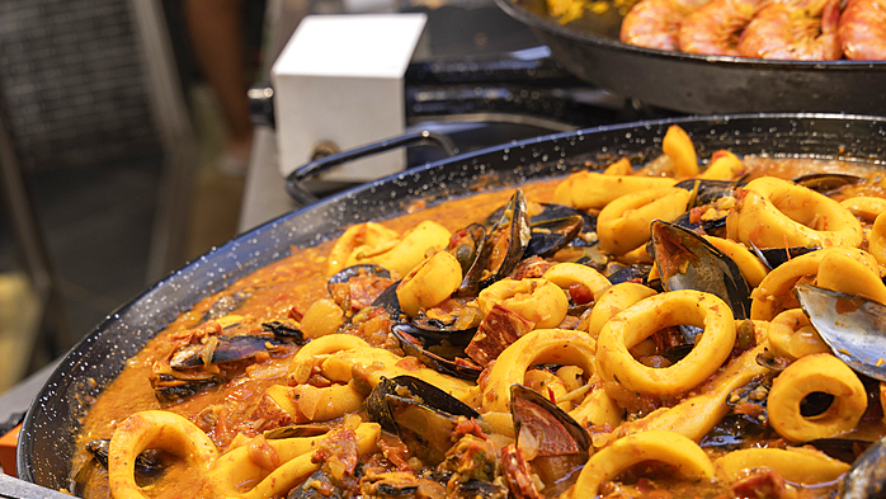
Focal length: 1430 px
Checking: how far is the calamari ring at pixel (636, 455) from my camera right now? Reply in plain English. Measured from the camera, the calamari ring at pixel (636, 455) is 25.7 in away.
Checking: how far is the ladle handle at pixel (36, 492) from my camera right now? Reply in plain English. Measured from the camera, the ladle handle at pixel (36, 492) is 23.4 in away.
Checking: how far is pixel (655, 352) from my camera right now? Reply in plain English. Measured from the camera, pixel (655, 352) is 29.3 in away.
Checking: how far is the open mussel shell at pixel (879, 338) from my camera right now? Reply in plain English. Measured from the camera, the open mussel shell at pixel (879, 338) is 26.3 in away.
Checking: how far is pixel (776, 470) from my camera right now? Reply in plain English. Measured from the camera, pixel (776, 470) is 25.4 in away.
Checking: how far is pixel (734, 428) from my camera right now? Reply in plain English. Measured from the camera, pixel (734, 428) is 27.1 in away.
